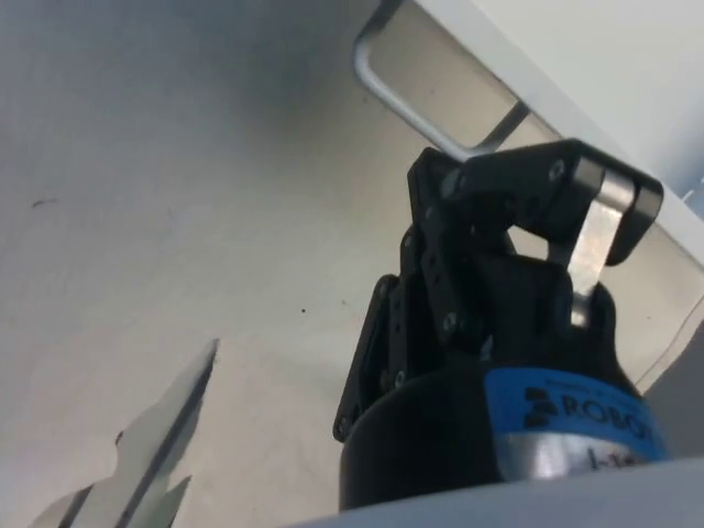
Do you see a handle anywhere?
yep
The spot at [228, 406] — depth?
I'd estimate 531 mm.
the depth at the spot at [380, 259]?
I'd say 532 mm.
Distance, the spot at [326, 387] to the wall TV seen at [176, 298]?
I don't see any wall TV in this image.
